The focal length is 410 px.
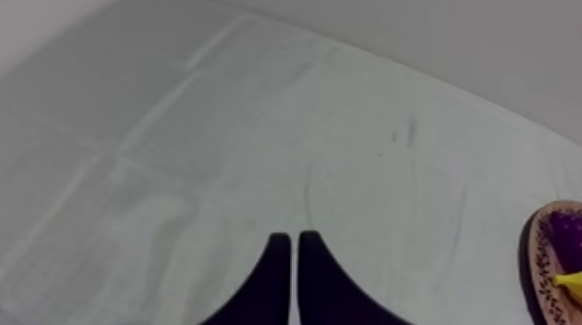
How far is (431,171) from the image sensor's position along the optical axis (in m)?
0.469

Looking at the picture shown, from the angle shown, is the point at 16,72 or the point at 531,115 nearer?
the point at 16,72

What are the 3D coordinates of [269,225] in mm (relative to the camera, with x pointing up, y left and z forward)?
(-55, 19, 359)

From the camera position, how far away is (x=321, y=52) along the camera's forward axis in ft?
2.014

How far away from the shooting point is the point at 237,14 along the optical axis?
2.102ft

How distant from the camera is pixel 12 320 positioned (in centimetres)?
23.1

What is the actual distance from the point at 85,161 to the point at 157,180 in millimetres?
75

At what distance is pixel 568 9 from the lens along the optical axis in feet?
1.687

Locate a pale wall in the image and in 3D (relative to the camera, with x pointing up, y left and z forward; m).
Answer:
(445,9), at (0.242, -0.243, 0.587)

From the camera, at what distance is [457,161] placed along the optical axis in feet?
1.628

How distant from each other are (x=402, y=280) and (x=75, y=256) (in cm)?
27.5

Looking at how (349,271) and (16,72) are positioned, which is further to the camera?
(16,72)

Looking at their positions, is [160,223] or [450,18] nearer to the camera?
[160,223]

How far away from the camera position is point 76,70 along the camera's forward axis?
45.3 centimetres

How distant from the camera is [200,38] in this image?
1.846ft

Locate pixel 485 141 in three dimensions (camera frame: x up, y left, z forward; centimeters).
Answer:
(3.0, -28.2, 55.0)

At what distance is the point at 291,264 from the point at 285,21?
613 mm

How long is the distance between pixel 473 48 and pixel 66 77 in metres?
0.602
